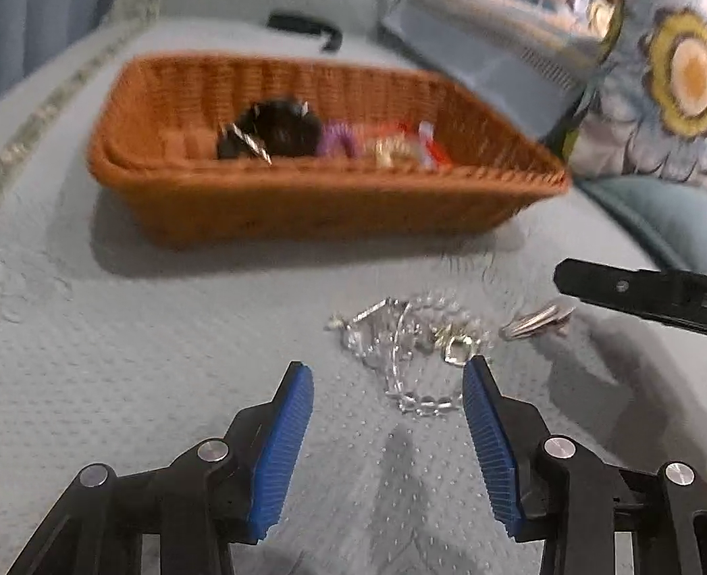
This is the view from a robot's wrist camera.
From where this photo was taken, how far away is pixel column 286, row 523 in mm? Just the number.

124

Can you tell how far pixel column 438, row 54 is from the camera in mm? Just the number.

768

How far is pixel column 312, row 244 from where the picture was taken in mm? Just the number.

233

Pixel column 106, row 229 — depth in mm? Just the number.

204

